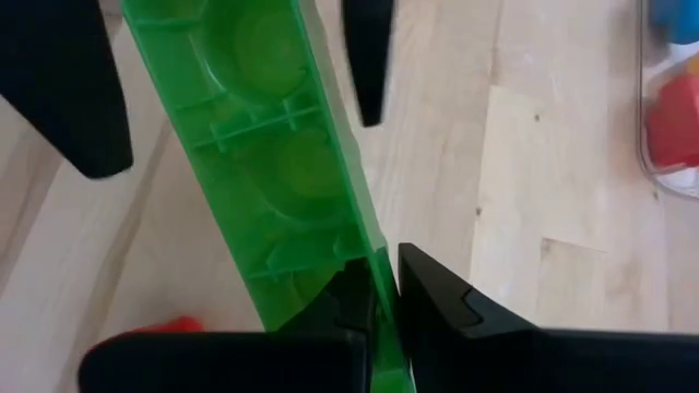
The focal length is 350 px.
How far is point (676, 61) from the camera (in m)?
0.28
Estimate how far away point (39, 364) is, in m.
0.16
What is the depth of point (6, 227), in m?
0.17
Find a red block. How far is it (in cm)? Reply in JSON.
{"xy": [673, 112], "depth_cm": 23.8}
